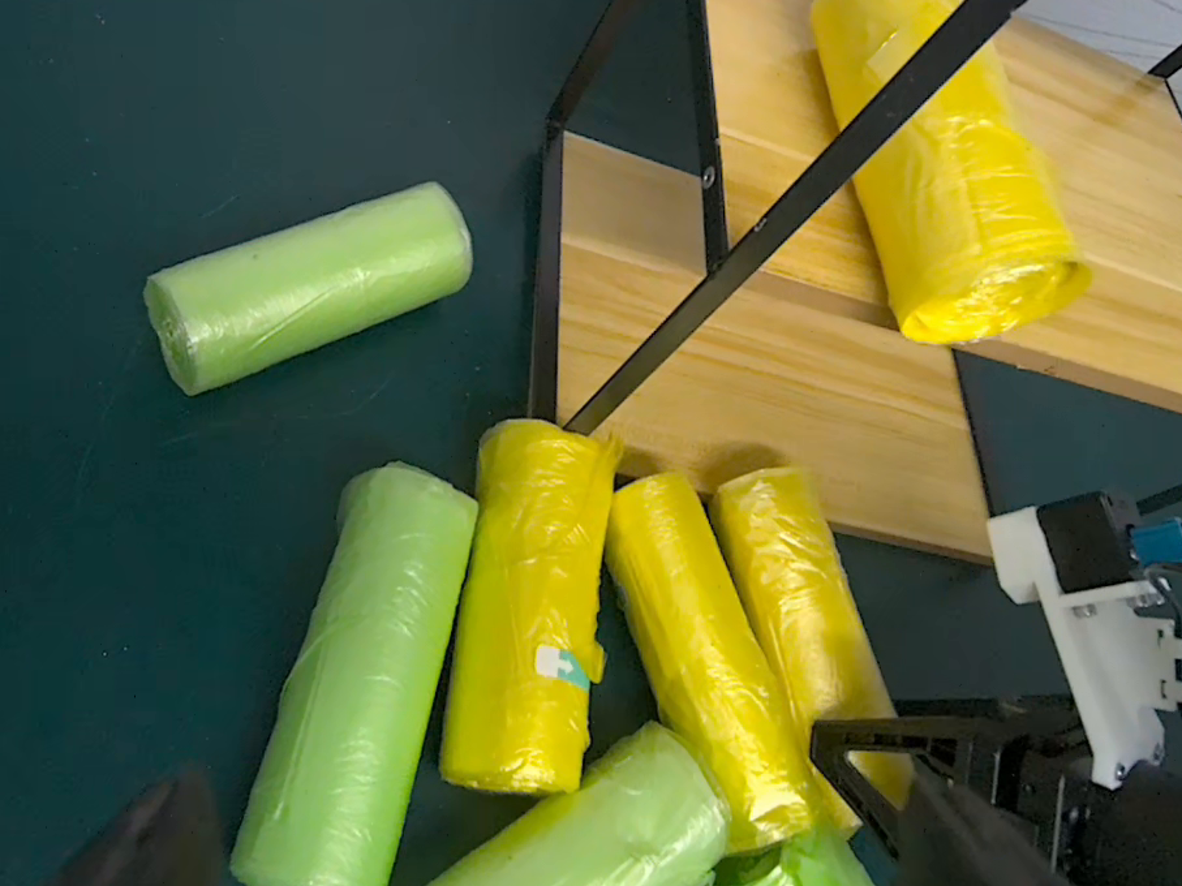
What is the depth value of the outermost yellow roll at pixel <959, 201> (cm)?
27.0
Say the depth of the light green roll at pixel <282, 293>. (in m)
0.362
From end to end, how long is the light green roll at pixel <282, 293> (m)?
0.138
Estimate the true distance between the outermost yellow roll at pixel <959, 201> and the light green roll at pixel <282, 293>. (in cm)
25.6
